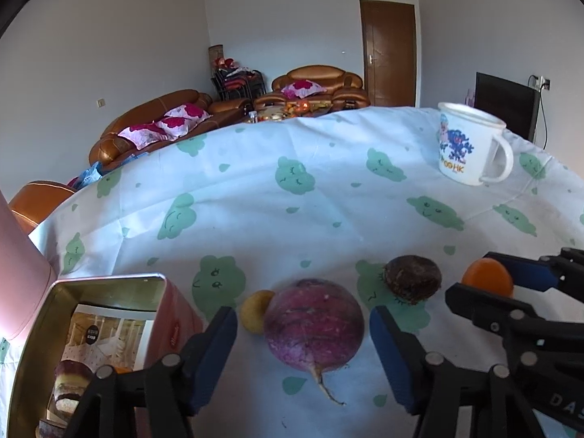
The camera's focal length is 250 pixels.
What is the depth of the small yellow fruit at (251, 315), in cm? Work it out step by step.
Actual span ≈ 2.6 cm
Edges: (247, 330), (260, 290)
Apparent span = √((260 − 247)² + (330 − 290)²) = 42 px
Distance = focal length × actual span ÷ apparent span = 250 × 2.6 ÷ 42 = 15.5 cm
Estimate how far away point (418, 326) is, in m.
0.142
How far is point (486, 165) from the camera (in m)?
0.242
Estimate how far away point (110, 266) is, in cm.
20.6
